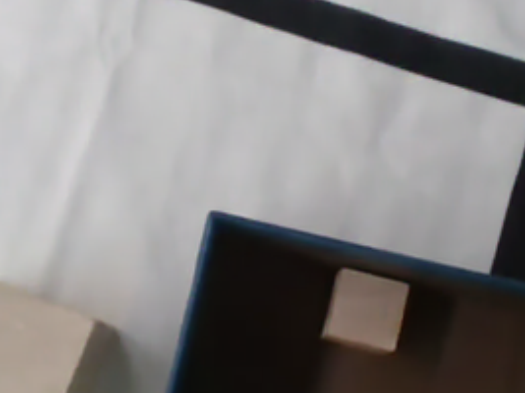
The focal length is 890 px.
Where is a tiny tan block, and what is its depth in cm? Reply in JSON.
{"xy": [368, 299], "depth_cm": 37.2}
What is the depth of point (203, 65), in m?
0.410
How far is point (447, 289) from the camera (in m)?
0.393
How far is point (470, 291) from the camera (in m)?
0.386
